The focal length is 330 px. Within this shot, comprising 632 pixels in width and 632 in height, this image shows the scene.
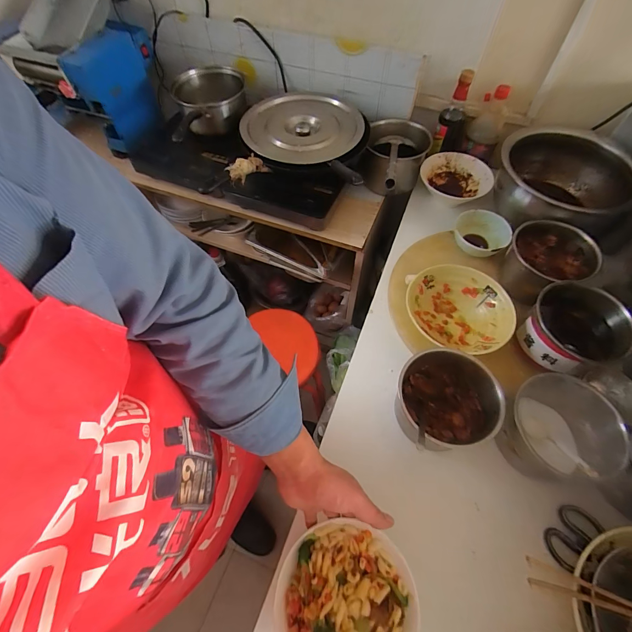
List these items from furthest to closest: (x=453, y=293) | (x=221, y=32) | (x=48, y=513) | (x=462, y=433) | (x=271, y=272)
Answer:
(x=271, y=272) → (x=221, y=32) → (x=453, y=293) → (x=462, y=433) → (x=48, y=513)

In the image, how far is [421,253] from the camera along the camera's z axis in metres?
0.727

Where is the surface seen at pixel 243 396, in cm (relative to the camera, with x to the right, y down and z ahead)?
(-7.5, 8.4, 34.7)

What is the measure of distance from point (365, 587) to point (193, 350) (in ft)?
1.219

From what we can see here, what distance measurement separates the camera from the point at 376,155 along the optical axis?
778 mm

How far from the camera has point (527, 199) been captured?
2.287 ft

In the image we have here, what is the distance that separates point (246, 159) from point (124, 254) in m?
0.524

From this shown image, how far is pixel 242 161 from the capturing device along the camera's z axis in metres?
0.689

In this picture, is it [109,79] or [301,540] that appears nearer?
[301,540]

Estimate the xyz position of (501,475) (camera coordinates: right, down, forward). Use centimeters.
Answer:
(29.3, 25.3, 52.7)

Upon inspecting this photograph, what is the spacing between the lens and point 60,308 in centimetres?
17.1

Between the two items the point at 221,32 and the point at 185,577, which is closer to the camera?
the point at 185,577

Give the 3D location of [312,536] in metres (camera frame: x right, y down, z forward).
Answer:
(-0.004, 0.293, 0.443)

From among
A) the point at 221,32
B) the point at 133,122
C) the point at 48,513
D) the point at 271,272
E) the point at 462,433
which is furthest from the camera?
the point at 271,272

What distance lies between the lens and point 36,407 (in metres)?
0.172

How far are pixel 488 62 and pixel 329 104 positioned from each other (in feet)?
1.378

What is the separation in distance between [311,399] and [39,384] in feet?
2.676

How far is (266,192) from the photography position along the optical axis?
0.767 meters

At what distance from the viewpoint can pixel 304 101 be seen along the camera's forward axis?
2.717 feet

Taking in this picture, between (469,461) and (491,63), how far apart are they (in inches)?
37.37

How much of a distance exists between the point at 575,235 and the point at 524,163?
259 millimetres

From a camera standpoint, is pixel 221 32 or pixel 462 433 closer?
pixel 462 433

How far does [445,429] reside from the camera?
0.516m
